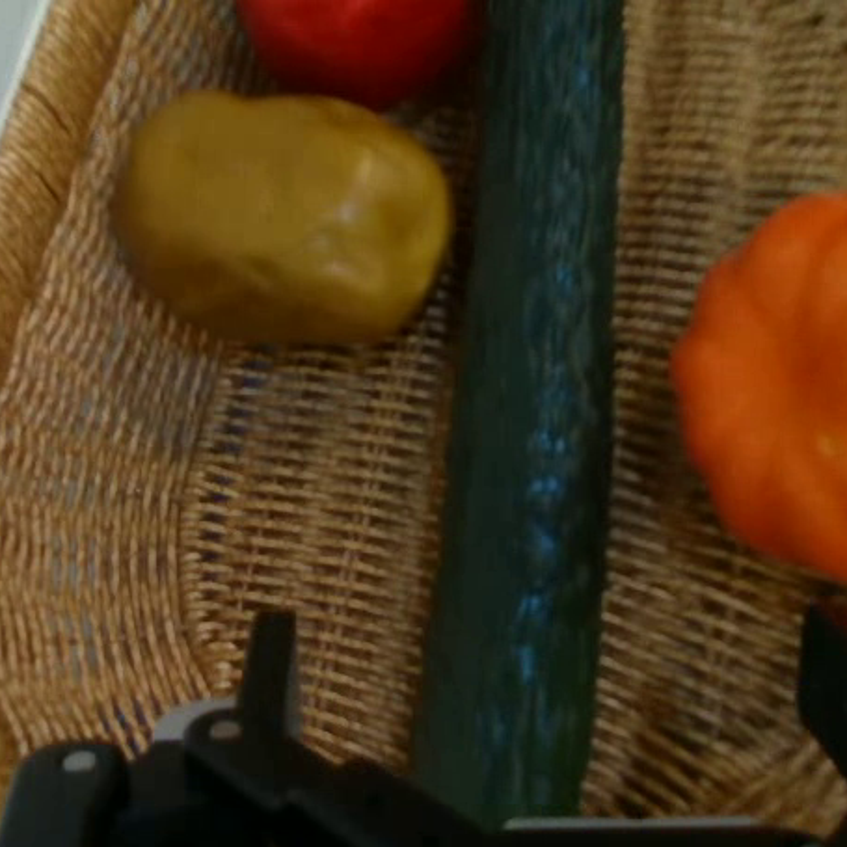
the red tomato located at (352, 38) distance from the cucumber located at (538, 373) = 10.3 cm
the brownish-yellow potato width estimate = 6.2 cm
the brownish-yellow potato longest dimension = 8.9 cm
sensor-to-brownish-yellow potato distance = 27.3 cm
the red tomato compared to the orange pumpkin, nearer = the orange pumpkin
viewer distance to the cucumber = 25.4 cm
